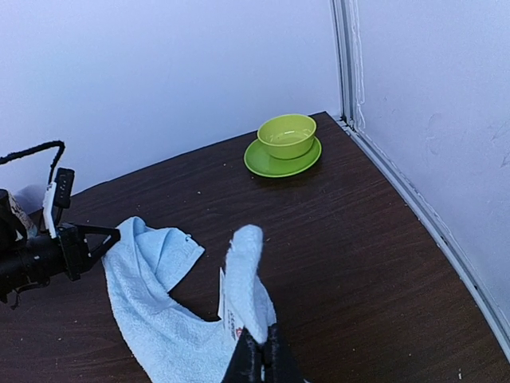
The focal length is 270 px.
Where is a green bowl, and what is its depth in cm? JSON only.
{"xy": [288, 135], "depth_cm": 54.8}
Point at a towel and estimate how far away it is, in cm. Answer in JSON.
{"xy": [179, 347], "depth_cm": 27.6}
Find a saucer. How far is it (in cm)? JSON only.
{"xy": [260, 163], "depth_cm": 52.2}
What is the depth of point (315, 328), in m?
0.285
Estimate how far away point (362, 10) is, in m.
0.409
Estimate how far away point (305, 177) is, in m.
0.478
